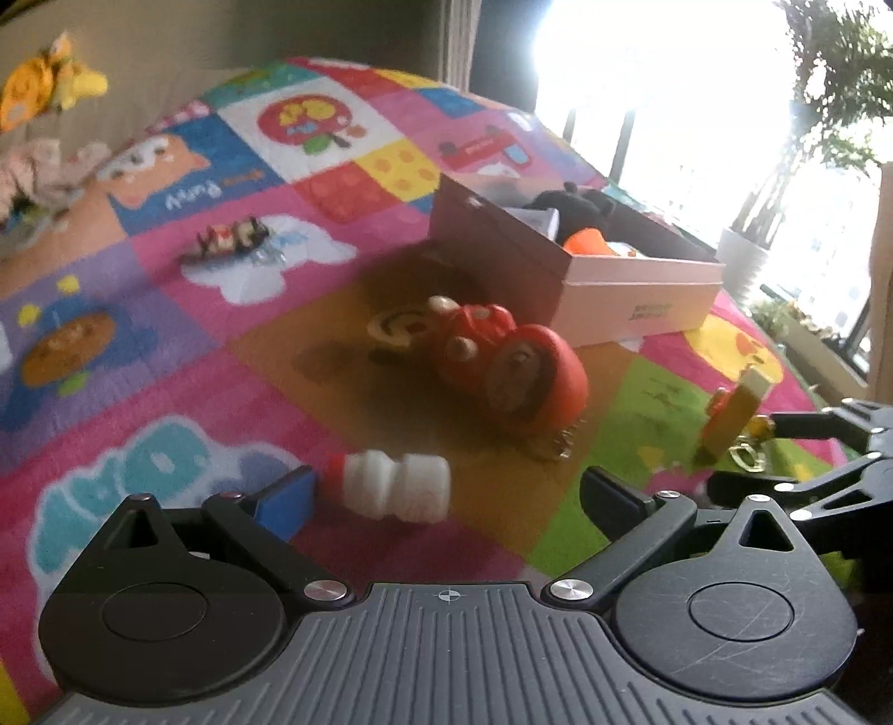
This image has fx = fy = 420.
The z-distance from the camera to the red toy at (525, 376) is 18 centimeters.
The red toy at (525, 376) is approximately 4 centimeters in width.
As the crow flies, the box at (593, 300) to the red toy at (525, 376) is 10 centimeters.
The distance between the lens and the box is 25 centimeters.
